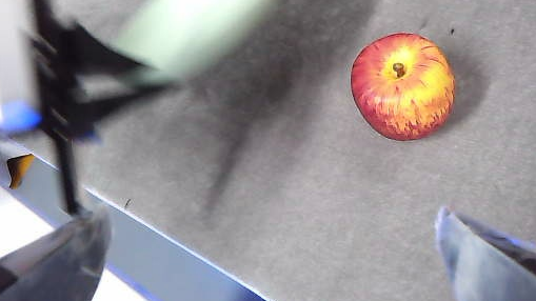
Lateral offset, tool tip to the apple?
Answer: right by 8.5 centimetres
How far is the apple beyond where the jaws currently end, along the gripper axis?
Answer: 20.0 centimetres
